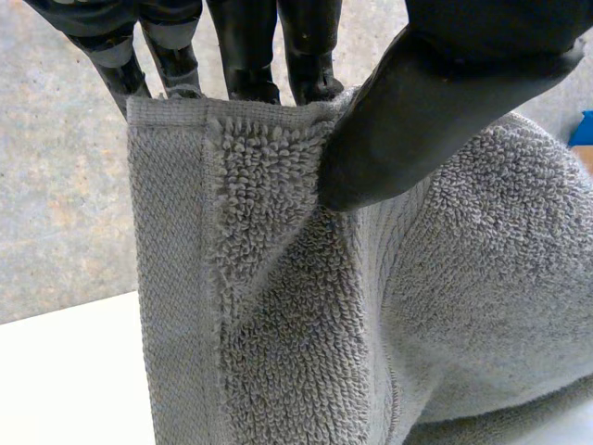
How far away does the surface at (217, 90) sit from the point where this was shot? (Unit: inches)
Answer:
around 25.5 inches
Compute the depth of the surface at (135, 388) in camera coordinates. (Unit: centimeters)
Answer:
around 37.5 centimeters
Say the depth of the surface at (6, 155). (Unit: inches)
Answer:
around 20.2 inches
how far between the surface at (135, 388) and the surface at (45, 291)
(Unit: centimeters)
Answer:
around 30.3 centimeters
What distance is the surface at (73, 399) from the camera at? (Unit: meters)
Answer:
around 0.367 meters
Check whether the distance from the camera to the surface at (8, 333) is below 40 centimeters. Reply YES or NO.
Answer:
NO
